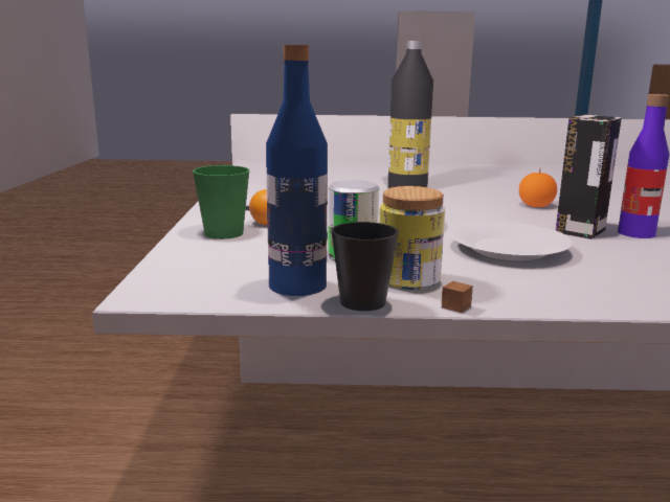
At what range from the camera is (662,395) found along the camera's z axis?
1.900 m

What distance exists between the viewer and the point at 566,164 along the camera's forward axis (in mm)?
1061

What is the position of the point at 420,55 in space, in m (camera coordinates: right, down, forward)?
(0.175, -0.402, 1.326)

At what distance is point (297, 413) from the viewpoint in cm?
178.6

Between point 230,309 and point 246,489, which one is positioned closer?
point 230,309

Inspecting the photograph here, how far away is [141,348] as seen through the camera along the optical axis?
215.3 cm

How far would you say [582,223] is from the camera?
41.99 inches

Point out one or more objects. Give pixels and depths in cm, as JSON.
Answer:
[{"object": "cup", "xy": [222, 199], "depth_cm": 101.4}, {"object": "bottle", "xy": [646, 174], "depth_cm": 104.3}, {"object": "jar", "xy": [415, 234], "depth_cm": 80.8}]

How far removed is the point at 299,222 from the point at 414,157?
63.6 centimetres

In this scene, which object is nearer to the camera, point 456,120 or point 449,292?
point 449,292

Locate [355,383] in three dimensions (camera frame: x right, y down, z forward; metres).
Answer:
(0.061, 0.398, 1.940)

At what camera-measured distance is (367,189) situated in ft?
2.965

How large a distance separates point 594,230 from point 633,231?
0.233 ft

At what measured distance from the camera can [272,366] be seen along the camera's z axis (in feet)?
6.324

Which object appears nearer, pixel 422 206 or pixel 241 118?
pixel 422 206

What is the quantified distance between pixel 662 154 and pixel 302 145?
2.058 feet

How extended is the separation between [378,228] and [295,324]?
157 mm

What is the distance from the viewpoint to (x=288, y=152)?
756 millimetres
